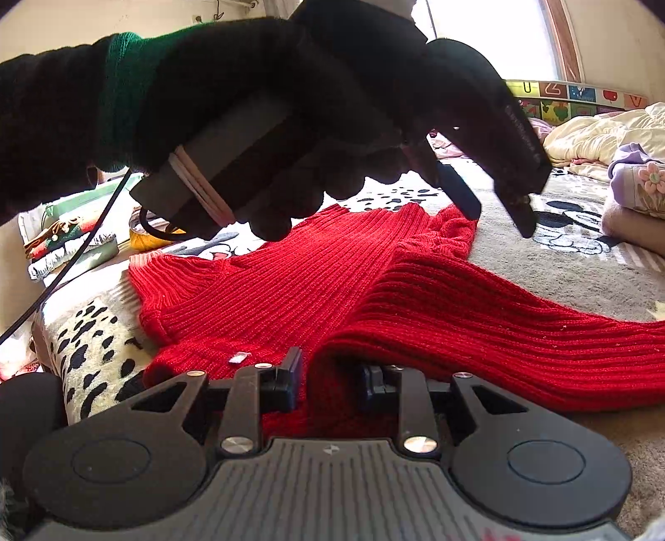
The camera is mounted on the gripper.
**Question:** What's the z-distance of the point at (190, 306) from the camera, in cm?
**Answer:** 25.0

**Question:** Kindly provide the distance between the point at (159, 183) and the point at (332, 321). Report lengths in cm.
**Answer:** 14.6

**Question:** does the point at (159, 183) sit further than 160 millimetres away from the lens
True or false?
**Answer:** False.

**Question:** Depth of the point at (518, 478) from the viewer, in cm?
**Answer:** 4.0

